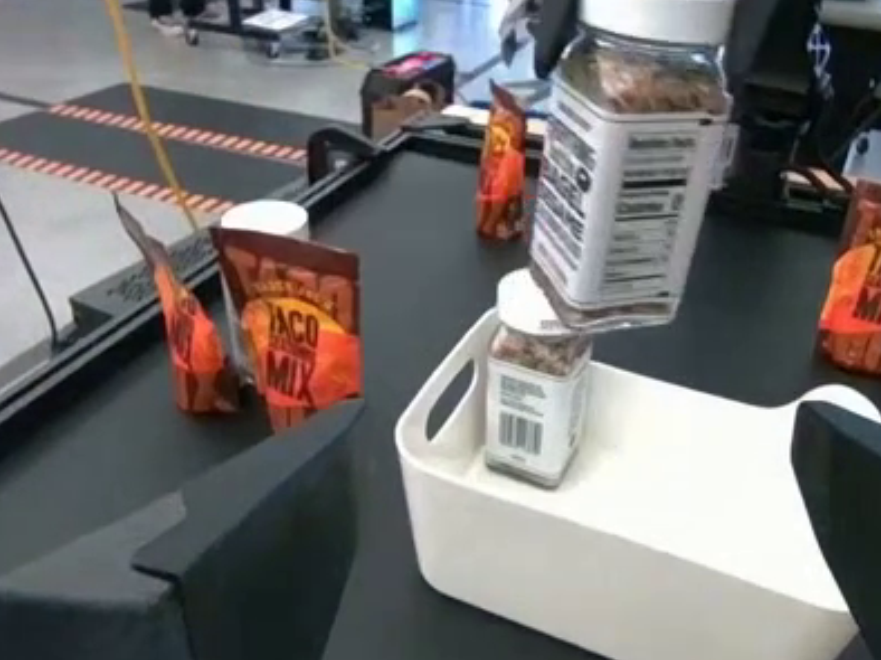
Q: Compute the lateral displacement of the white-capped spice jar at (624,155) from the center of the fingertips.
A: right 2.2 cm
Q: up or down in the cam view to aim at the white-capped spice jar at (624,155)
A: up
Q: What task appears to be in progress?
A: Placing seasoning containers into a bin
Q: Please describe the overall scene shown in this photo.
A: A dark work surface holds a white bin, clear containers with white caps and several orange and brown pouches of seasoning mix. Dark gripper parts appear at the edges of the view. Behind the surface is an indoor workspace with a pale floor, dark mats edged in striped tape, and various equipment.
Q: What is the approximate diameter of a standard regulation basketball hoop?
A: About 46 centimetres (18 inches)
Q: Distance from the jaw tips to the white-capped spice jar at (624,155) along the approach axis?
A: about 11.9 cm
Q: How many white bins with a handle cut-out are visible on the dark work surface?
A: There is one such bin.
